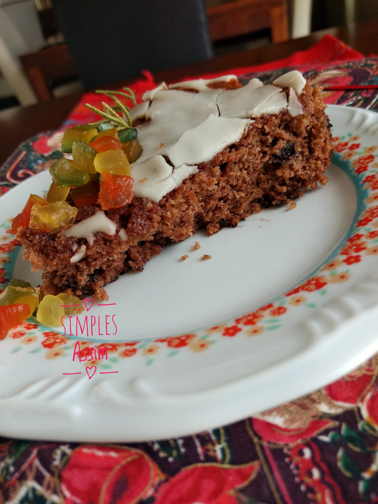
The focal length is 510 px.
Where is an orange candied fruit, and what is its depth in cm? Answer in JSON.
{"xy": [26, 213], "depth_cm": 15.8}
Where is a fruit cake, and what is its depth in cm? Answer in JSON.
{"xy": [171, 174], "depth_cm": 16.1}
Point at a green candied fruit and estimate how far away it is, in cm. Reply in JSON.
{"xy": [67, 173], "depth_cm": 15.8}
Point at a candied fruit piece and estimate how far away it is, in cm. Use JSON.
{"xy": [52, 216], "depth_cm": 15.3}
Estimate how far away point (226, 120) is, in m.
0.17
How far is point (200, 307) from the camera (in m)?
0.15
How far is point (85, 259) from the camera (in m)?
0.16
